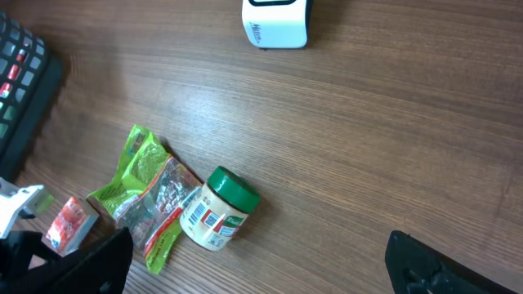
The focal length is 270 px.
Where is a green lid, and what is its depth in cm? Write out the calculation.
Pixel: (231, 187)
Edge pixels: (212, 173), (255, 205)
Size in pixels = √((255 − 212)² + (205 − 173)²) = 54 px
Actual size ≈ 6.2 cm
Depth = focal length × actual size / size in pixels = 270 × 6.2 / 54 = 31.0 cm
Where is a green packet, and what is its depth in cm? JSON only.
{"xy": [148, 194], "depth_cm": 38.1}
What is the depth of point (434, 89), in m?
0.320
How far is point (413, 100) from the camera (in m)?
0.324
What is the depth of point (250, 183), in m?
0.360
